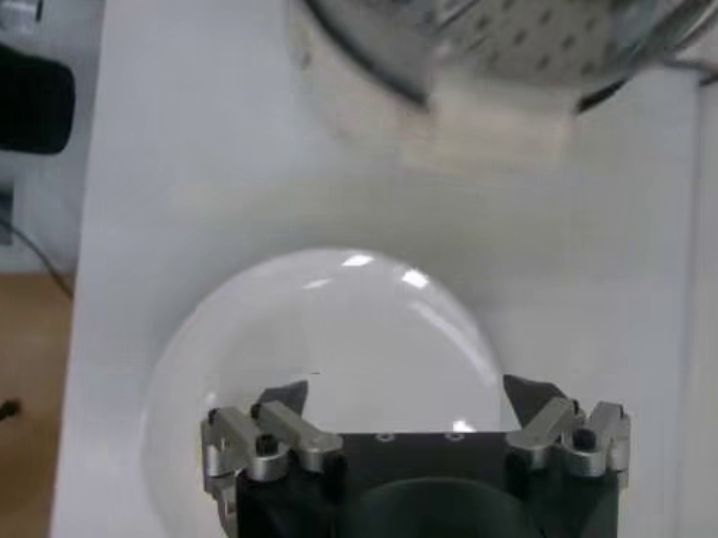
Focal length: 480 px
How far does the surface at column 184, row 284 sit from the plate at column 339, row 336?
1: 8.7 centimetres
2: 14.3 centimetres
Answer:
2
I'd like the distance from the camera to the surface at column 230, row 72.
1: 44.2 centimetres
2: 26.6 centimetres
Answer:
1
In this picture, how far from the camera is the plate at column 339, row 336?
1: 21.5 centimetres
2: 43.5 centimetres
3: 10.6 centimetres
Answer:
2
Need to know the nearer one: the surface at column 8, row 301 or the surface at column 184, row 284.
1: the surface at column 8, row 301
2: the surface at column 184, row 284
Answer:
2
